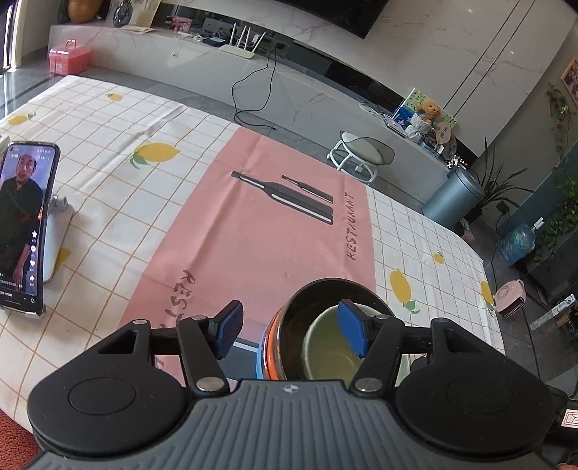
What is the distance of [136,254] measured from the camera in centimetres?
24.9

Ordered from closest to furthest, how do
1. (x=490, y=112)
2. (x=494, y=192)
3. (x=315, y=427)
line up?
(x=315, y=427)
(x=490, y=112)
(x=494, y=192)

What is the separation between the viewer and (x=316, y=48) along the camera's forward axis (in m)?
1.26

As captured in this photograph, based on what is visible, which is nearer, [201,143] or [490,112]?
[201,143]

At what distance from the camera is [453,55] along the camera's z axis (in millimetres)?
1095

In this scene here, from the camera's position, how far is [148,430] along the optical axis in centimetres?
4.0

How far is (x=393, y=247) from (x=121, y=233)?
41.4cm

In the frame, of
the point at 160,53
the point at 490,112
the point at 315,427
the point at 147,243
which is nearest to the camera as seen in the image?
the point at 315,427

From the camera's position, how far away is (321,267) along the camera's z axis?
349 millimetres

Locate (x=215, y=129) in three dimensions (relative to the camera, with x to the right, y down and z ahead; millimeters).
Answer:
(-135, -205, 450)

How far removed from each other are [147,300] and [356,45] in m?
1.61

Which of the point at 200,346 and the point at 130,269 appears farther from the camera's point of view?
the point at 130,269

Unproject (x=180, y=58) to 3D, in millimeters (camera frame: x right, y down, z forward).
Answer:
(-610, -1020, 1152)

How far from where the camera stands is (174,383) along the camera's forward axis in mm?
57

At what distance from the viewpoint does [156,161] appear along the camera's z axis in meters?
0.34

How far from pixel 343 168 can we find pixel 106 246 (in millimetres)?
1164

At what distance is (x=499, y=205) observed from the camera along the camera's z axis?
176.1 cm

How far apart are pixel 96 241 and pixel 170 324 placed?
12.3 cm

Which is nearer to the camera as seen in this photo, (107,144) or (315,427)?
(315,427)

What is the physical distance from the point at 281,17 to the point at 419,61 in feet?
2.74

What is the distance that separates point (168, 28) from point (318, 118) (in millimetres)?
1157

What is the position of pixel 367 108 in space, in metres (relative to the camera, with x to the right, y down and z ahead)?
(0.459, -0.788, 1.415)

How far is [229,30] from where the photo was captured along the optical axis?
118.2cm
